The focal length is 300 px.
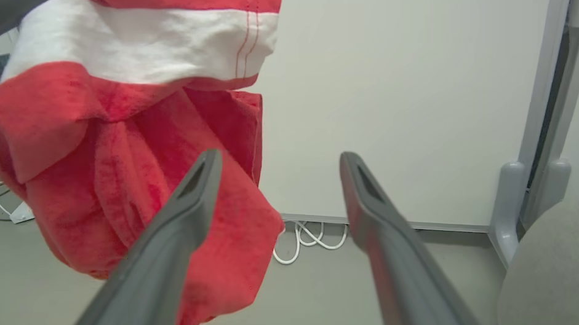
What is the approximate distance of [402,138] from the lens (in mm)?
617

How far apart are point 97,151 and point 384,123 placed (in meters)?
0.560

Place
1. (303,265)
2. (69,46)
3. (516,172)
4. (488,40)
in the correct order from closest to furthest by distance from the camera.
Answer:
1. (69,46)
2. (488,40)
3. (516,172)
4. (303,265)

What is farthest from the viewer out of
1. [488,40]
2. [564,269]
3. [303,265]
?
[303,265]

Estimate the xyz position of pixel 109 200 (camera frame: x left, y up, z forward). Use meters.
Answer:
(0.079, -0.017, 0.130)

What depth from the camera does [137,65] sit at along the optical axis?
129mm

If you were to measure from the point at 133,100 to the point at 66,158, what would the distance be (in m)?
0.038

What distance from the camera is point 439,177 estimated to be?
0.643 metres

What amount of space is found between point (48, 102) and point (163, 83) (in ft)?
0.144

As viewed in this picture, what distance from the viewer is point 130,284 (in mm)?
64

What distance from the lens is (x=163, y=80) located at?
131mm

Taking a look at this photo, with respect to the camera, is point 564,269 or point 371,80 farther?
point 371,80

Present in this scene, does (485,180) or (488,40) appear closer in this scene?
(488,40)

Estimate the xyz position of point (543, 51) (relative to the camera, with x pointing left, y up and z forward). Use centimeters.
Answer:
(-42.5, 18.6, 48.6)

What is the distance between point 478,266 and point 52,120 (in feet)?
2.658

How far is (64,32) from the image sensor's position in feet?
0.380

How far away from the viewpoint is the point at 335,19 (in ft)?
1.747

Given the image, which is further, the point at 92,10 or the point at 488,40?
the point at 488,40

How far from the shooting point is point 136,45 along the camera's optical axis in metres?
0.129

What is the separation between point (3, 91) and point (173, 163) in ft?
0.244

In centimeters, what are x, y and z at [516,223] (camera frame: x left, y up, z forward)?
(-49.1, -13.4, 65.7)

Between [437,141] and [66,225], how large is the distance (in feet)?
2.032

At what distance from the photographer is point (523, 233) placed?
2.166 feet
